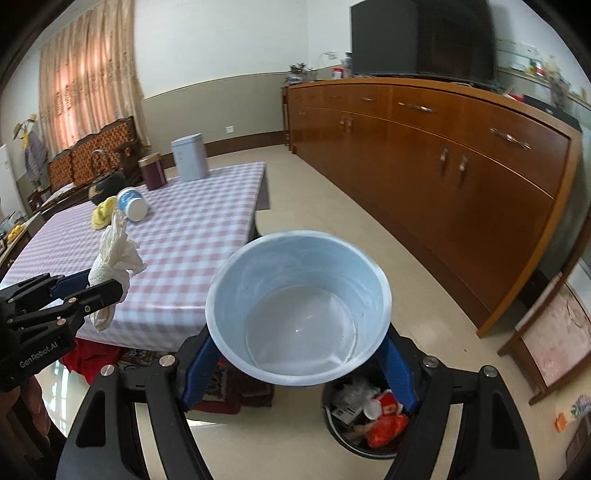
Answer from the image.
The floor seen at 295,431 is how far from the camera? 18.1 in
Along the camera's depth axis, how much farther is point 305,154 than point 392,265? 39.8 in
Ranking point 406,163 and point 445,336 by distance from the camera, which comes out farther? point 406,163
